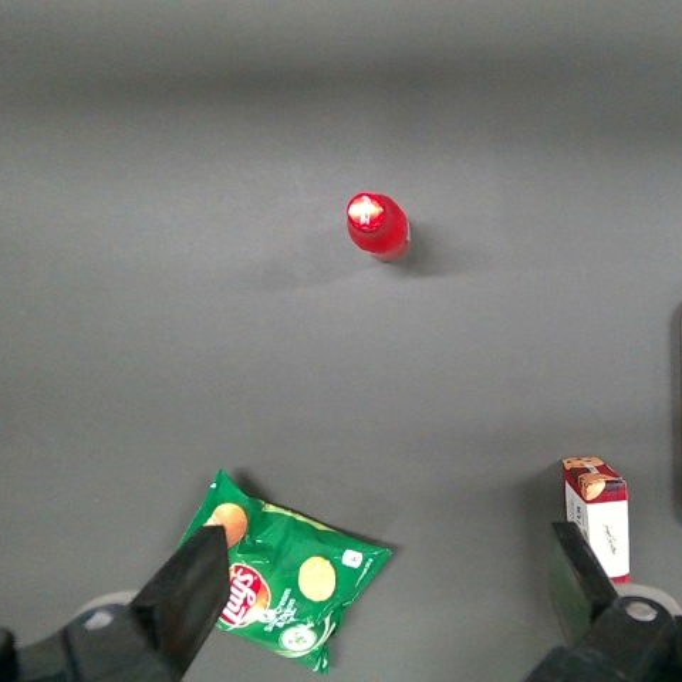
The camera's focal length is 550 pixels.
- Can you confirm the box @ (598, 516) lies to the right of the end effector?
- Yes
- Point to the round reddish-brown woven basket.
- Not in view
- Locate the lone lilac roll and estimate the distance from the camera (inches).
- Not found
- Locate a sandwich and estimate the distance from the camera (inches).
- Not found
